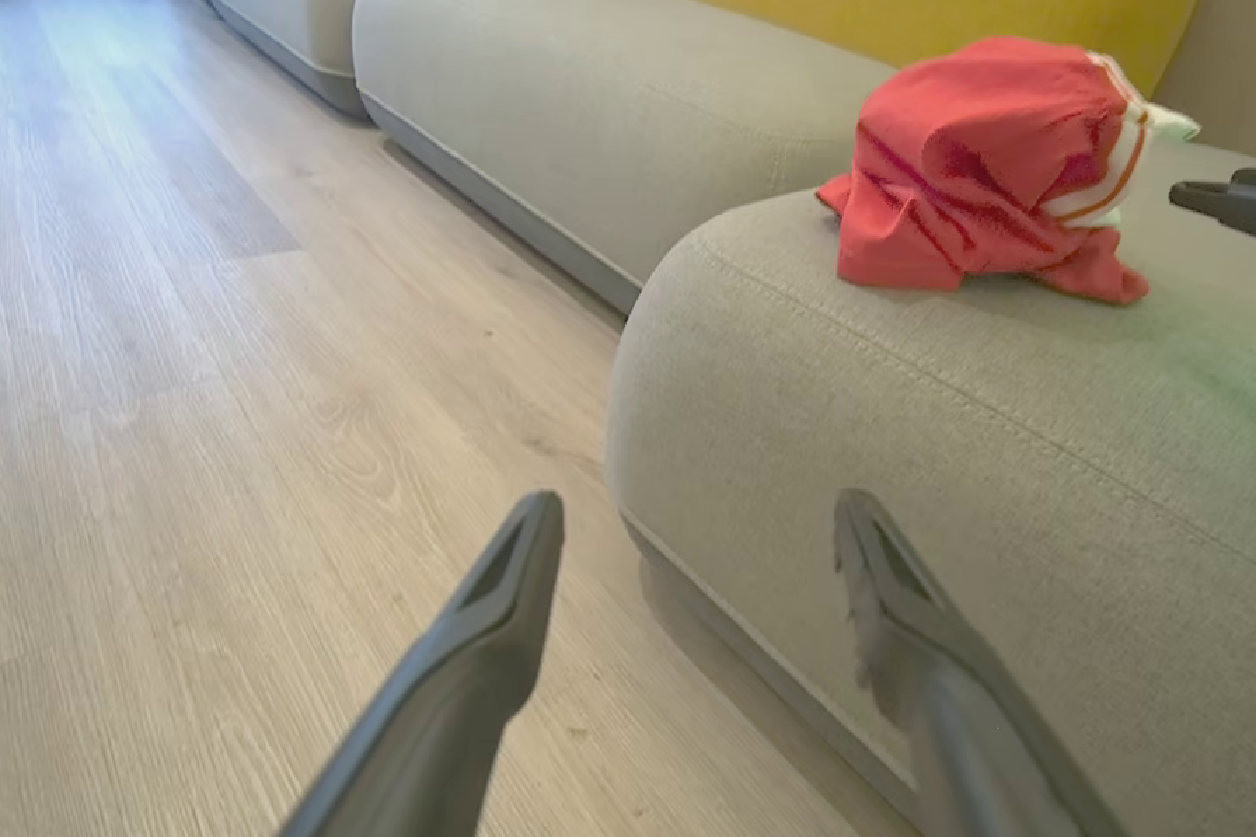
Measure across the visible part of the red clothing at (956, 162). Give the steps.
Real size ≈ 14.0 cm
Opposite edges: (854, 155), (1131, 175)
Apparent size = √((1131 - 854)² + (175 - 155)²) = 278 px
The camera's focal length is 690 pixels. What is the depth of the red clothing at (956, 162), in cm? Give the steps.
Distance from the camera = focal length · real size / apparent size = 690 · 14.0 / 278 = 34.7 cm
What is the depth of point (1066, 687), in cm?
31.1
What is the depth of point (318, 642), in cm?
53.8
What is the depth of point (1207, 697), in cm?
27.5
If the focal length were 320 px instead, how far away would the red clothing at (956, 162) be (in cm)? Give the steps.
Distance from the camera = focal length · real size / apparent size = 320 · 14.0 / 278 = 16.1 cm
